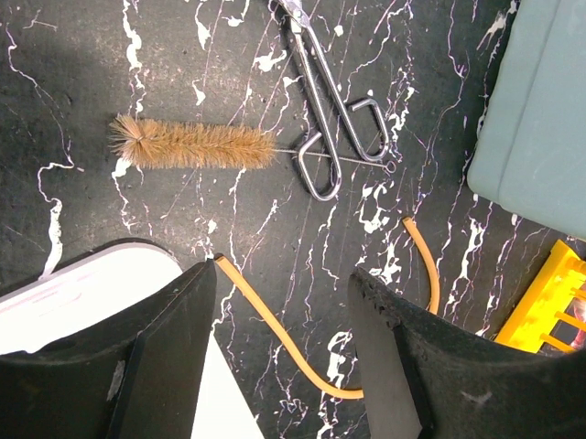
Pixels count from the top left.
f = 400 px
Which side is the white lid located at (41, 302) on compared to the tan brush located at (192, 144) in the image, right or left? left
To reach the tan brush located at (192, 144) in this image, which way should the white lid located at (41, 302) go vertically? up
